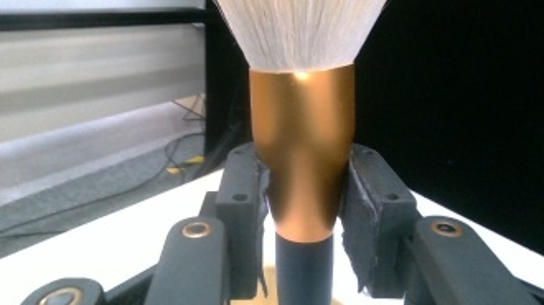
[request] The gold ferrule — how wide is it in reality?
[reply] 2.3 cm
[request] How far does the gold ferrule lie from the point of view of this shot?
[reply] 8.1 cm
